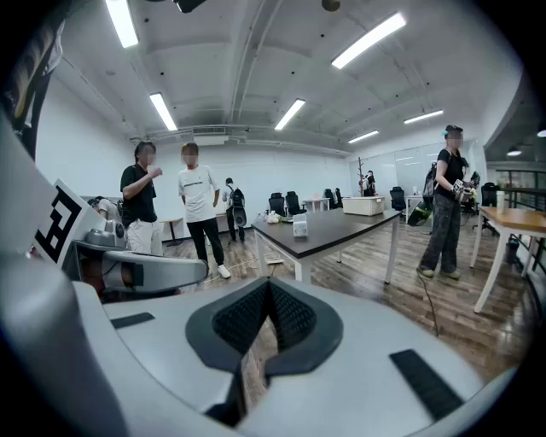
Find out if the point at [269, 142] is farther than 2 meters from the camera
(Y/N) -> Y
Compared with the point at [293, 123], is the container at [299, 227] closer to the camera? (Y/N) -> Y
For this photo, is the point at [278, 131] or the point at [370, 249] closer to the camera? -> The point at [370, 249], by the look of it.
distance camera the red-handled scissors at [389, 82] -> I can't find the red-handled scissors in this picture.
